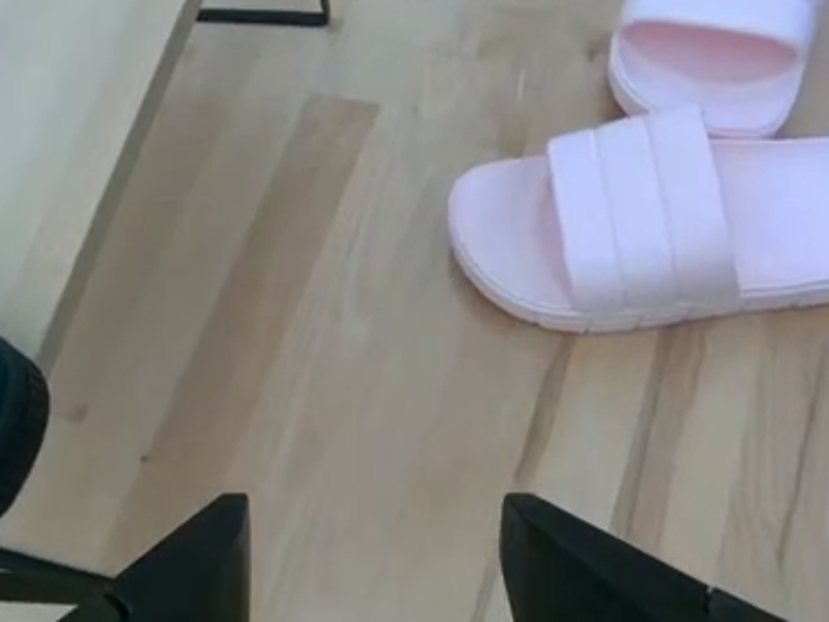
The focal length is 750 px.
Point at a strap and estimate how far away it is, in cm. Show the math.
Position in the image: (636, 181)
Edge pixels: (624, 121), (658, 308)
Apparent size = sqrt((658 - 624)**2 + (308 - 121)**2) = 190 px
Physical size ~ 9.1 cm
Distance from the camera = focal length * physical size / apparent size = 750 * 9.1 / 190 = 35.9 cm
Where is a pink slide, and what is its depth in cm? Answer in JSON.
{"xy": [656, 227], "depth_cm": 34.1}
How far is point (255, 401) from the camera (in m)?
0.412
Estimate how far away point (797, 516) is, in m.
0.337
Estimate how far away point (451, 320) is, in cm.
41.2
